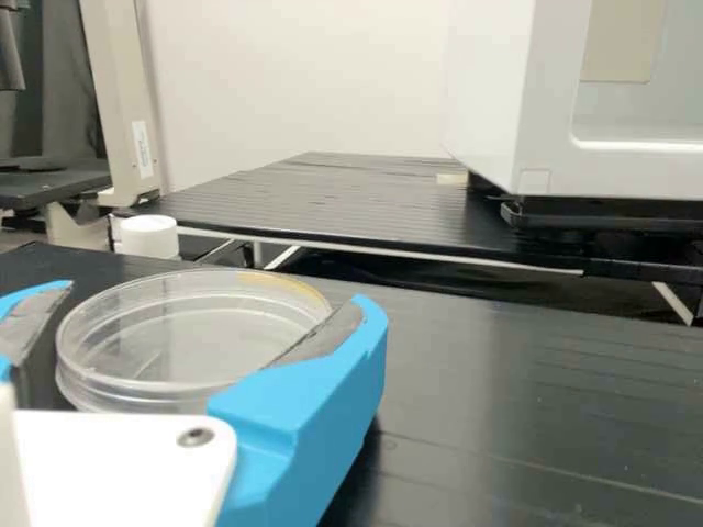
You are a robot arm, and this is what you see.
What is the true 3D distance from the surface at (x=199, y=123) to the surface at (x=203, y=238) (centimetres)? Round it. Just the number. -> 98
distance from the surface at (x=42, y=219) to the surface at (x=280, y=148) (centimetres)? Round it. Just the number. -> 86
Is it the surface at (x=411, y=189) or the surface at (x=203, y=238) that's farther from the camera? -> surface at (x=411, y=189)
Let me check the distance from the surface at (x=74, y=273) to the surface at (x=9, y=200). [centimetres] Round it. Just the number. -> 19
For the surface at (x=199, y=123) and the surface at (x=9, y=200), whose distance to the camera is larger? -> surface at (x=199, y=123)
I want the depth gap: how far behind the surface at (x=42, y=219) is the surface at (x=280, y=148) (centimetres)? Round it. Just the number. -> 82
